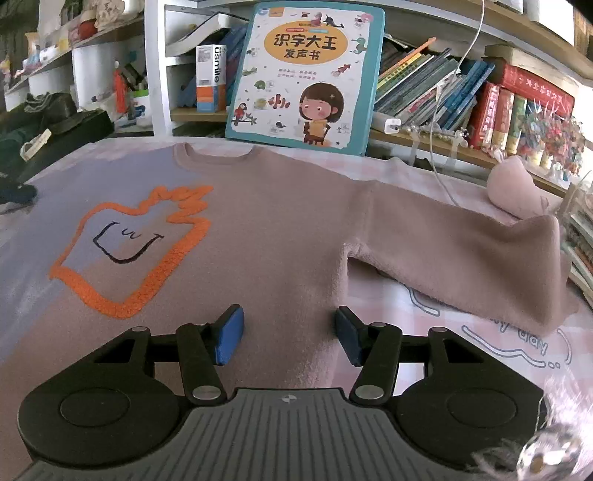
Which lies at the greater depth: the sweater at pixel <282, 229> or point <373, 303>?
sweater at pixel <282, 229>
Which lies at the greater depth: the pink sleeve at pixel <463, 255> or the picture book at pixel <303, 74>?
picture book
Which lies at the greater depth: point <86, 111> or point <94, 334>?
point <86, 111>
Which lies at the greater depth: point <181, 126> or point <471, 155>?
point <181, 126>
Let me know the depth of point <169, 231>. Answer in mm. Digits only.
229
Camera distance of point <375, 211>, in mm? Digits only.
245
Estimate the distance that separates the pink sleeve at pixel <463, 255> and the sweater at pixel <282, 229>. Answer in mm. Digits only.
159
